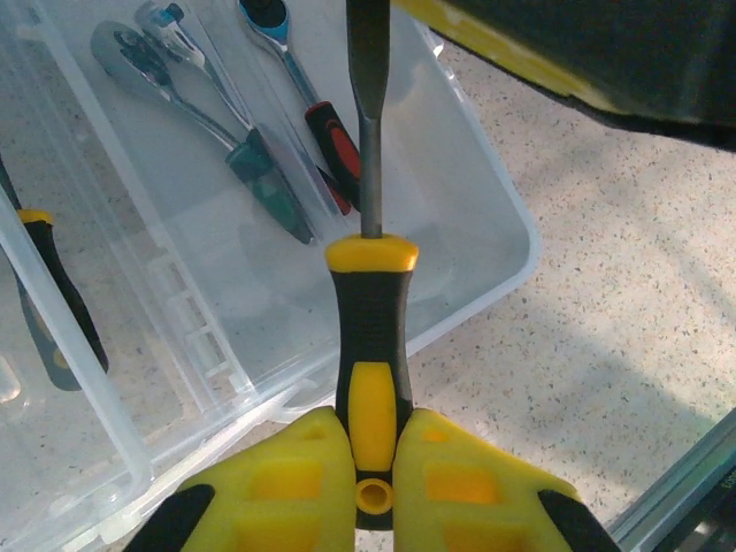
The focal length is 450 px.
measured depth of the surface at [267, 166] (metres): 0.237
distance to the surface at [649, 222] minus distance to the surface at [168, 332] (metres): 0.104
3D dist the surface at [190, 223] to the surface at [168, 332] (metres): 0.058
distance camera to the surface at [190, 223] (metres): 0.236
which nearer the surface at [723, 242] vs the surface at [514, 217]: surface at [514, 217]
